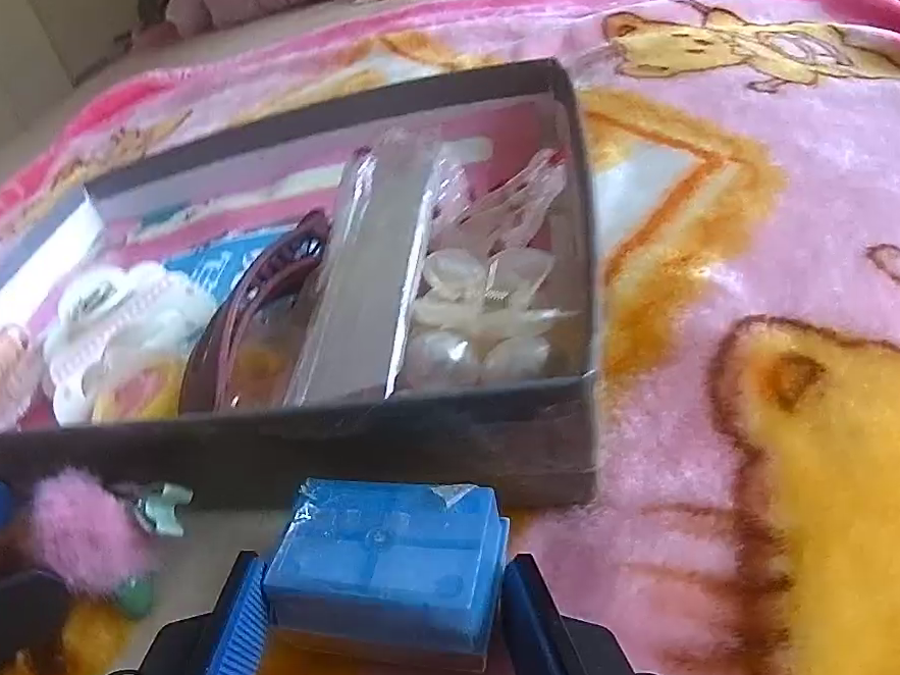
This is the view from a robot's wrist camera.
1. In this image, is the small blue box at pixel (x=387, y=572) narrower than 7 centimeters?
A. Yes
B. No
A
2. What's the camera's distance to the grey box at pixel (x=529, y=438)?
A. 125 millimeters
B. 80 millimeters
A
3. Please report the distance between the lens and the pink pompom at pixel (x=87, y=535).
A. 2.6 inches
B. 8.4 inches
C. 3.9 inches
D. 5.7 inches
D
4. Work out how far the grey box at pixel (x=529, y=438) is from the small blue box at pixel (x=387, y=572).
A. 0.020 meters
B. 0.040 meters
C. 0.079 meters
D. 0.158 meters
B
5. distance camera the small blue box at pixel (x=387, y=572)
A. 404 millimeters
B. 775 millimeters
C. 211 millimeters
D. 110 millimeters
D
